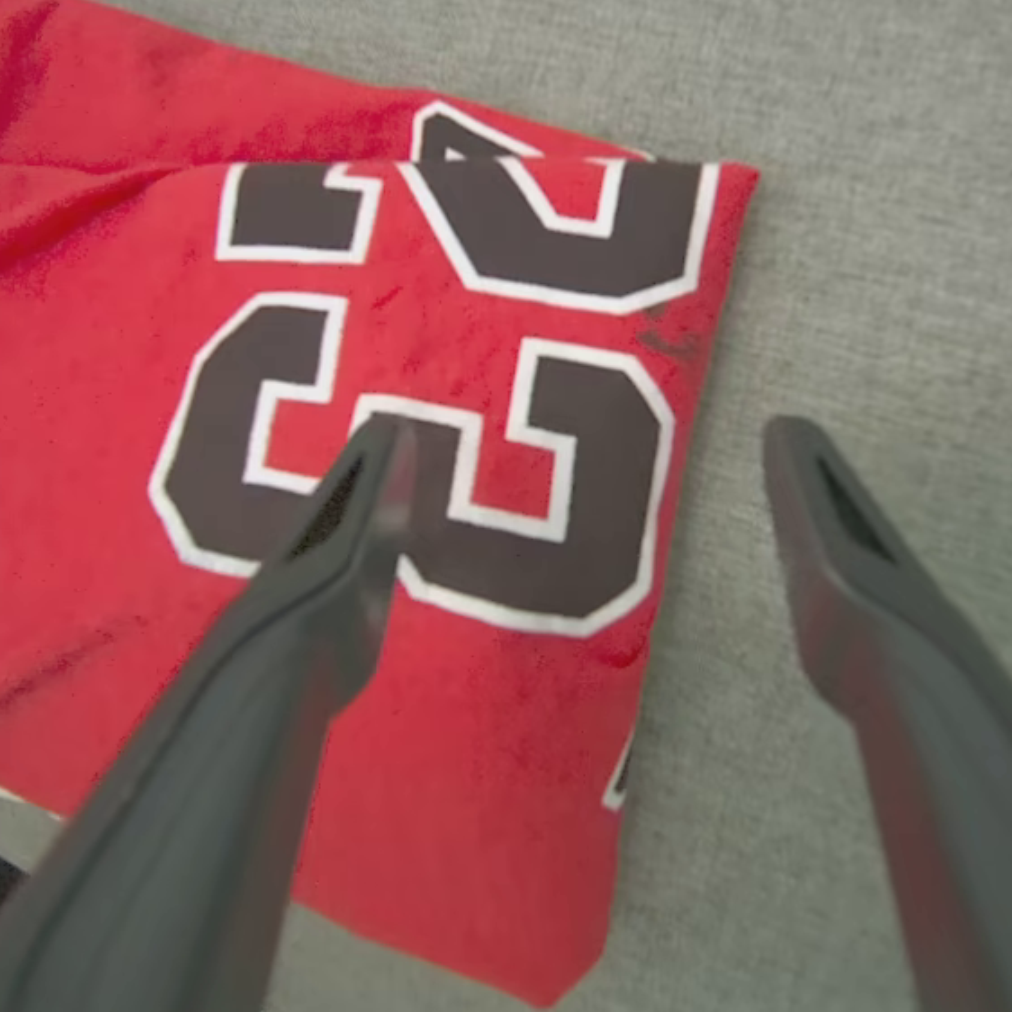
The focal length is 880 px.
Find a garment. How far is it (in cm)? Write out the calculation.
Pixel: (20, 420)
Edges: (39, 805), (231, 48)
Size in pixels = √((231 − 39)² + (805 − 48)²) = 781 px
Actual size ≈ 14.5 cm
Distance from the camera = focal length × actual size ÷ size in pixels = 880 × 14.5 ÷ 781 = 16.3 cm
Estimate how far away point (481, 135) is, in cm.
16.0
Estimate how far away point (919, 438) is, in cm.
14.6
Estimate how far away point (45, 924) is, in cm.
5.4
